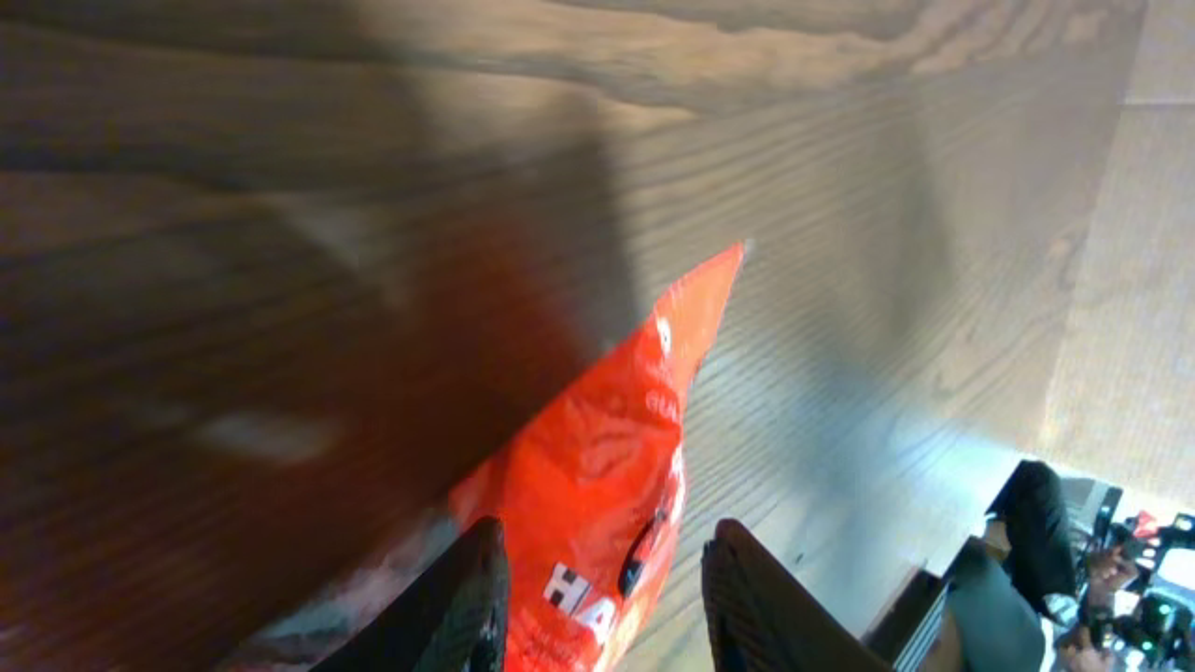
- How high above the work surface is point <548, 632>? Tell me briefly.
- Measured up from the work surface, point <548, 632> is at 39 mm.
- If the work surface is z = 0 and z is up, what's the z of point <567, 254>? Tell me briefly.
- Measured up from the work surface, point <567, 254> is at 0 mm.
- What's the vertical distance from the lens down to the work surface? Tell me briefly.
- The lens's height over the work surface is 109 mm.
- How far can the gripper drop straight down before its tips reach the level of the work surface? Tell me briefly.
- The fingertips are 51 mm off the work surface.
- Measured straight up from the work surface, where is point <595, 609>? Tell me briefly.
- Measured up from the work surface, point <595, 609> is at 42 mm.
